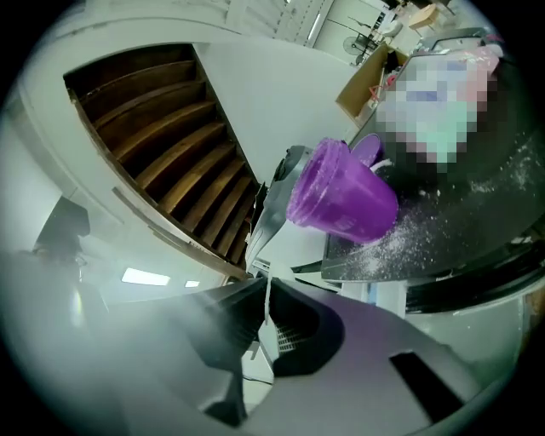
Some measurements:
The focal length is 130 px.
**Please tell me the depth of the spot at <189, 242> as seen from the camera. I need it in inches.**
The depth of the spot at <189, 242> is 57.5 in.

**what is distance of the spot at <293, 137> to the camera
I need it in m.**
The spot at <293, 137> sits 1.404 m from the camera.

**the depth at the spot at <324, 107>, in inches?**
The camera is separated from the spot at <324, 107> by 41.9 in.

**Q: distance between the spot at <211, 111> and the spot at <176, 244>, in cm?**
Going straight from the spot at <211, 111> to the spot at <176, 244> covers 166.0 cm.

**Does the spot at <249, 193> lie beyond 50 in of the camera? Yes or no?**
yes

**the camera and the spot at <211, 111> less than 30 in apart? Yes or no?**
no

